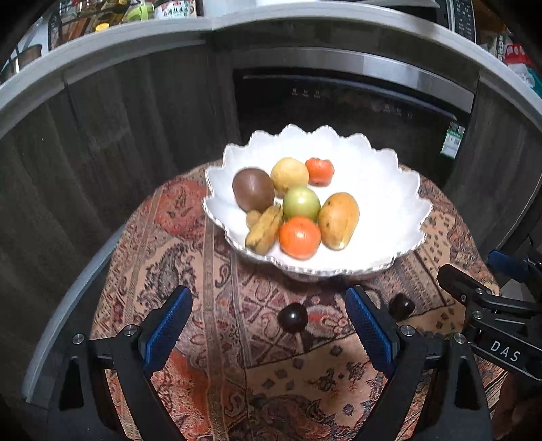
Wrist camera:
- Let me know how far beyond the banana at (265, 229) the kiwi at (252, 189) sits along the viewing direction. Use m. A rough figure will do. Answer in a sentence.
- Depth difference is 0.04 meters.
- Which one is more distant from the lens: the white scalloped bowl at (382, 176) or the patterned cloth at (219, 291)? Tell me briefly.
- Looks like the white scalloped bowl.
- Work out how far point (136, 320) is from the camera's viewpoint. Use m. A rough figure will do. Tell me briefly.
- Maybe 0.19 meters.
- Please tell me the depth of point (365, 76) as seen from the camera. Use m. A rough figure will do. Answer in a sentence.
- I'd say 0.32 meters.
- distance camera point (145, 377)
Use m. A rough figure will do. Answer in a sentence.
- That's 0.05 meters.
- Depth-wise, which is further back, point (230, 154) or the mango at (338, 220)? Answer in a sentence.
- Point (230, 154) is farther.
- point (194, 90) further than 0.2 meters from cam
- Yes
